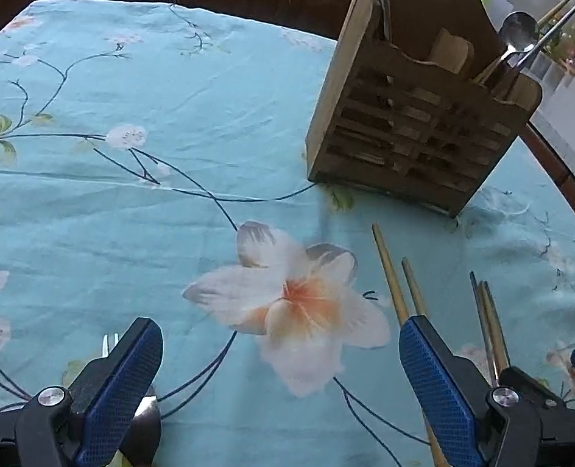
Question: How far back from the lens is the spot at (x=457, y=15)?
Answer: Estimated at 23.5cm.

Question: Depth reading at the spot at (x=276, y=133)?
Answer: It's roughly 30.8cm from the lens.

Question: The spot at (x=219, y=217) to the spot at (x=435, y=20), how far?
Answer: It's about 21.8cm.

